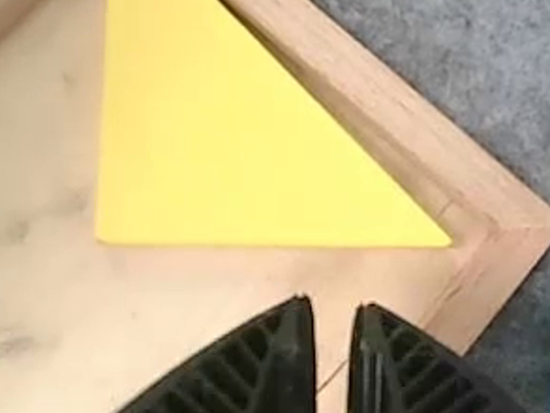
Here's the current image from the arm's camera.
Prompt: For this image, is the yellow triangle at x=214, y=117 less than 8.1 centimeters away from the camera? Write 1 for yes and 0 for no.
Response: 0

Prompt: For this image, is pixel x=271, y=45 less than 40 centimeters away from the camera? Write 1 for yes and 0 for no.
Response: 1

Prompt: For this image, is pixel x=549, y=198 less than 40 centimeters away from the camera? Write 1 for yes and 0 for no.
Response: 1

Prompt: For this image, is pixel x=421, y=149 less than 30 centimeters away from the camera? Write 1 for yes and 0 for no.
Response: 1

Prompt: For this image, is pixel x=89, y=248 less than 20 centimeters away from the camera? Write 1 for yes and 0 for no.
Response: 1

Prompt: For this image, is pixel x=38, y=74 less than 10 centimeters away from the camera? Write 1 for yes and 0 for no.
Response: 0

